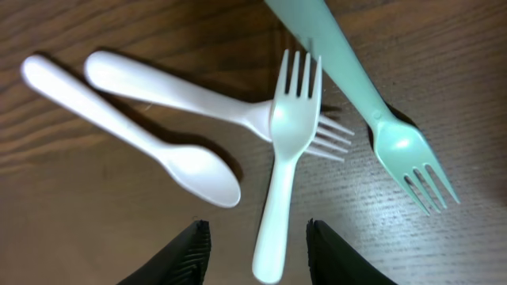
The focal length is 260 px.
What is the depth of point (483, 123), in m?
0.132
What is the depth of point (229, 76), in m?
0.144
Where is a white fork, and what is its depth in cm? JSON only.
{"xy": [119, 75], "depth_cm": 15.2}
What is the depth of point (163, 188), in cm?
17.8
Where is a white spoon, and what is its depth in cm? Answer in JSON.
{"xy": [196, 167], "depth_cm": 16.3}
